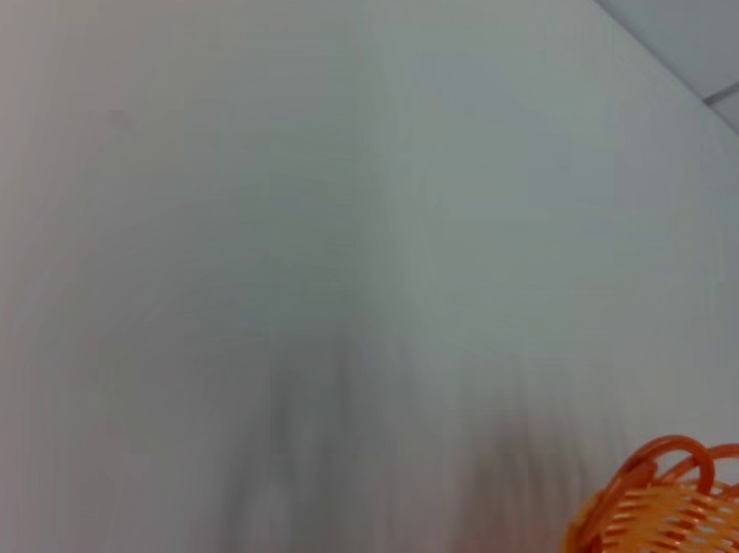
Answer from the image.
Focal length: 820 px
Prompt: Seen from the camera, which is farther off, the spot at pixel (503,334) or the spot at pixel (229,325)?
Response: Of the two, the spot at pixel (503,334) and the spot at pixel (229,325), the farther is the spot at pixel (503,334).

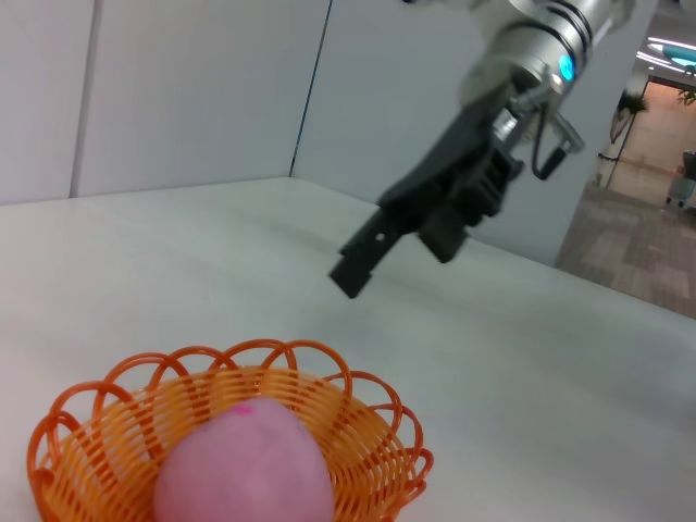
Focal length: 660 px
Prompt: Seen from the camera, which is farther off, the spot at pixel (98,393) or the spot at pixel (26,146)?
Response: Of the two, the spot at pixel (98,393) and the spot at pixel (26,146), the farther is the spot at pixel (26,146).

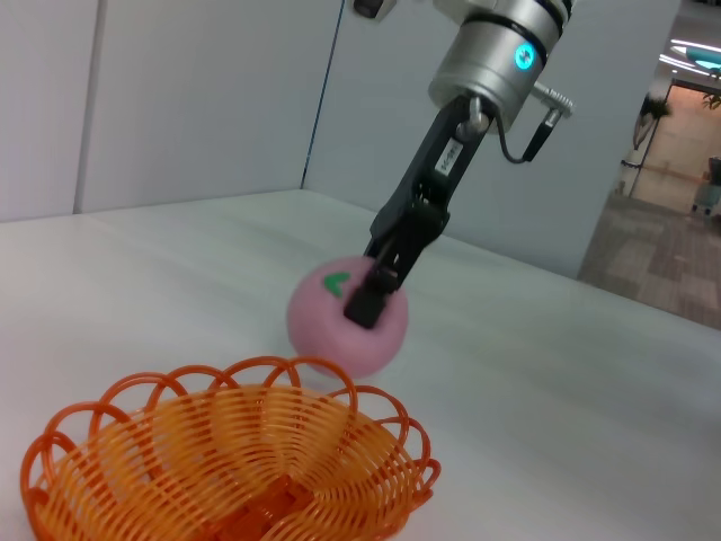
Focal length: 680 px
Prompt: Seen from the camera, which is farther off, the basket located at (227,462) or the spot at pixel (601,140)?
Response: Of the two, the basket located at (227,462) and the spot at pixel (601,140), the farther is the spot at pixel (601,140).

